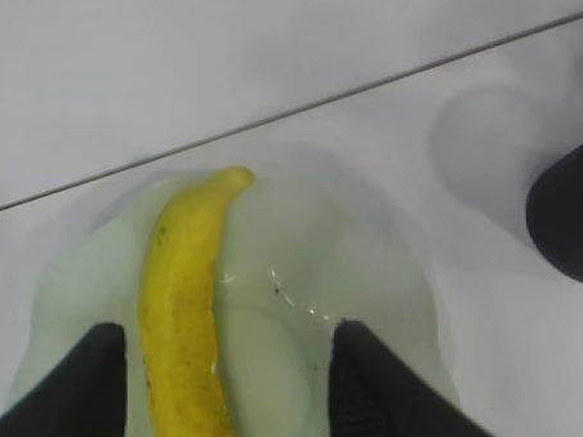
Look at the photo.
Question: Give the along-axis distance from the fingertip plane to the banana located at (188, 351). Measure in centimetres.
Answer: 17.5 cm

Question: Do you know how far the fingertips are from the plate located at (372, 288) (centimetres)?
Answer: 23.5 cm

Question: The banana located at (188, 351) on the left side of the tool?
Answer: yes

